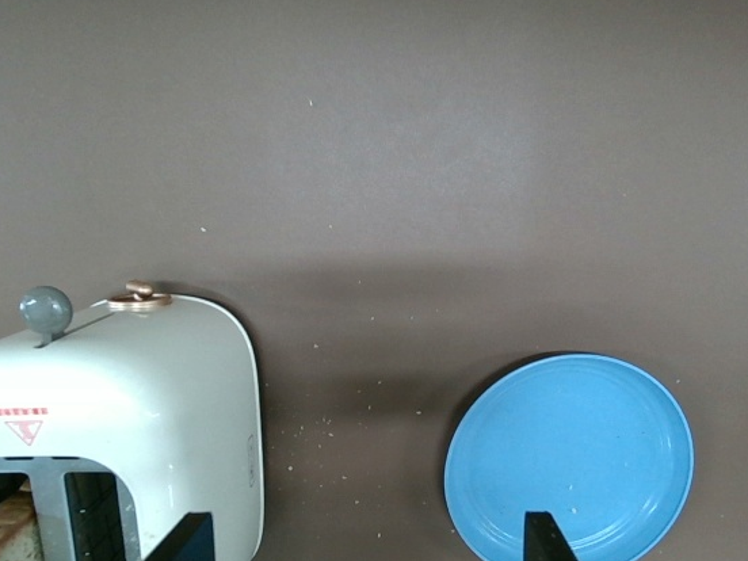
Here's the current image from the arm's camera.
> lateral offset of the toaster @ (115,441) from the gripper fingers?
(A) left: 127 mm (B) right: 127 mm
(A)
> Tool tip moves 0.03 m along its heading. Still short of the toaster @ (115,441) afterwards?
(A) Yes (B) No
(A)
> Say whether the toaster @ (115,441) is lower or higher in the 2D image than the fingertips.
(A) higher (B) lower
(A)
